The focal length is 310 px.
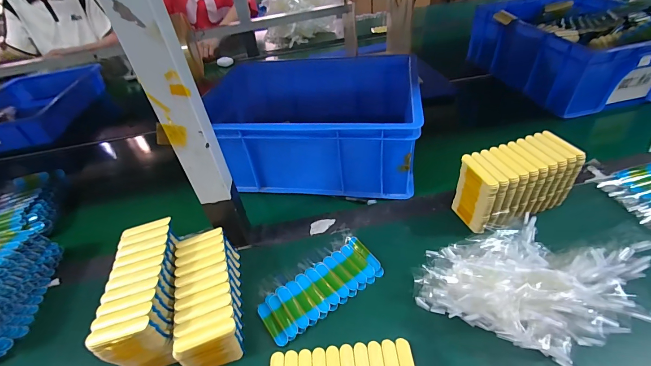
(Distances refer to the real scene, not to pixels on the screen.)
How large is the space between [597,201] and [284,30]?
1237mm

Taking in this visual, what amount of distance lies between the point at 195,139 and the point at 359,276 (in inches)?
10.50

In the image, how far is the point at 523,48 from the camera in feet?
2.429

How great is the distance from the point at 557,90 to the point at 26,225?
1.060m

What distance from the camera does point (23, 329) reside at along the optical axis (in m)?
0.423

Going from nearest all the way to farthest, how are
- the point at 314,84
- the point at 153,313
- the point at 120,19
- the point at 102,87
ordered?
the point at 120,19 → the point at 153,313 → the point at 314,84 → the point at 102,87

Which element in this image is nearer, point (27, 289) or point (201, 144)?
point (201, 144)

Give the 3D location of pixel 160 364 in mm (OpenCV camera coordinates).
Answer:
(-187, 205, 352)

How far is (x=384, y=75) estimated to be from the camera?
0.686 m

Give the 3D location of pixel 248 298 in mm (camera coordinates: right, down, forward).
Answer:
(-103, 154, 417)

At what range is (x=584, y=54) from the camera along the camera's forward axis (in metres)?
0.604

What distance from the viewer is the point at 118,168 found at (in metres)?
1.002

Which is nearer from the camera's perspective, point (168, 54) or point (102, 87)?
point (168, 54)

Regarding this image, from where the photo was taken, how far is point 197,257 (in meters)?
0.404

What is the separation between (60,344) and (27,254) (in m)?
0.152

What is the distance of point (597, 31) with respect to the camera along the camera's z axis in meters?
0.685

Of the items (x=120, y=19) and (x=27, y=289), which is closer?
(x=120, y=19)

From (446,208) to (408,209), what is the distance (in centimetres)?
5.9

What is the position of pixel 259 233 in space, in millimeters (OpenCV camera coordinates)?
(-107, 82, 503)

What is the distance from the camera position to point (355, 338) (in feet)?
1.182

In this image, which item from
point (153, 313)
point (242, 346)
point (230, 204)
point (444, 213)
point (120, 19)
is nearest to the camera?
point (120, 19)

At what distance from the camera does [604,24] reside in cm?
69.1

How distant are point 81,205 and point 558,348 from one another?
0.812 m
